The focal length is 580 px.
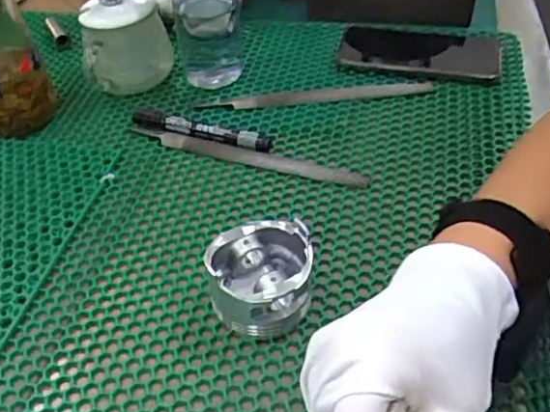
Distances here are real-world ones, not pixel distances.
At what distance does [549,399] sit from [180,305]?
0.254m

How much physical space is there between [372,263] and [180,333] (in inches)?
6.11

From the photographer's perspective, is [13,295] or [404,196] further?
[404,196]

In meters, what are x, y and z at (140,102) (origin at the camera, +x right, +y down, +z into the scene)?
(-0.143, -0.109, 0.609)

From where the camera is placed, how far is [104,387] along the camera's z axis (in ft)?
1.239

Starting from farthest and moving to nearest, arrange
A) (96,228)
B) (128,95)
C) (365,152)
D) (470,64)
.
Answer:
(470,64) > (128,95) > (365,152) > (96,228)

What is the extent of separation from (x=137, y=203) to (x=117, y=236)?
0.042 m

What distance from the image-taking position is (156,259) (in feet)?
1.506

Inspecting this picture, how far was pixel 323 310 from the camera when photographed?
0.422 meters

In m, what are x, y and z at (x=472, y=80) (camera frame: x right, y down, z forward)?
(0.196, -0.125, 0.602)

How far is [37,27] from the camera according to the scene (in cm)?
72.7

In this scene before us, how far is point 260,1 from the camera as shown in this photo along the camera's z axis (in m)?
0.733

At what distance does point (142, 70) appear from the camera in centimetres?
60.9

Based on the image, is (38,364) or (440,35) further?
(440,35)

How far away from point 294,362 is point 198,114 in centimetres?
29.8

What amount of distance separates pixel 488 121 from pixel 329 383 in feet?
1.259

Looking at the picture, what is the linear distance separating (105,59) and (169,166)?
0.138 meters

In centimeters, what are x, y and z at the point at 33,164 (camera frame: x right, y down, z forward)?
(-22.9, -3.9, 53.7)

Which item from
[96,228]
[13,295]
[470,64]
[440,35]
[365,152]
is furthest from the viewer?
[470,64]

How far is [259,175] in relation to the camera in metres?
0.526

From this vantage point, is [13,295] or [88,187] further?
[88,187]

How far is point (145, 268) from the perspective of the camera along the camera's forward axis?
0.452 metres

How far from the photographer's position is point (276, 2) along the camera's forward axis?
731 mm
